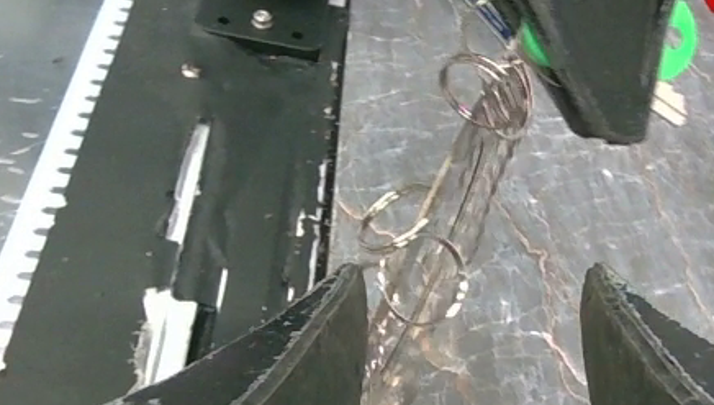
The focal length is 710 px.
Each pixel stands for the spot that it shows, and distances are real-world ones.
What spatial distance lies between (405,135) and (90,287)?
17.5cm

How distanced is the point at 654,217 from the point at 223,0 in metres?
0.278

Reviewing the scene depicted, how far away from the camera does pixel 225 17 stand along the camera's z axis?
0.413 m

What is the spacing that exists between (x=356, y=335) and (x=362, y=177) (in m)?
0.247

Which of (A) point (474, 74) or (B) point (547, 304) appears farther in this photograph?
(A) point (474, 74)

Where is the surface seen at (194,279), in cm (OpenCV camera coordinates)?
(-6.9, 3.4, 32.8)

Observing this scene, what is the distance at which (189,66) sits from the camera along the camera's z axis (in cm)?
39.2

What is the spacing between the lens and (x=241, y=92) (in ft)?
1.283

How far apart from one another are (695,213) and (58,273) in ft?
1.107

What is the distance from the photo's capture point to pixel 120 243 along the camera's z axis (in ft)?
1.080

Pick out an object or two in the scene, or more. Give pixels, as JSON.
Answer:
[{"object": "keyring", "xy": [456, 195]}]

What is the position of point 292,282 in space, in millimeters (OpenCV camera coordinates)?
(-28, 37, 335)

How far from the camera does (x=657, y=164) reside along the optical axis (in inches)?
16.55

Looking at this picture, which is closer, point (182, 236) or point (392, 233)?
point (182, 236)

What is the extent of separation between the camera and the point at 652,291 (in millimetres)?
366

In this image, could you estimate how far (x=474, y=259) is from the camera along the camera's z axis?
14.11 inches

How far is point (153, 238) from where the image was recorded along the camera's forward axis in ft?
1.092

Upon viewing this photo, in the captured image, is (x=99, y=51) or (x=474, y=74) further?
(x=474, y=74)
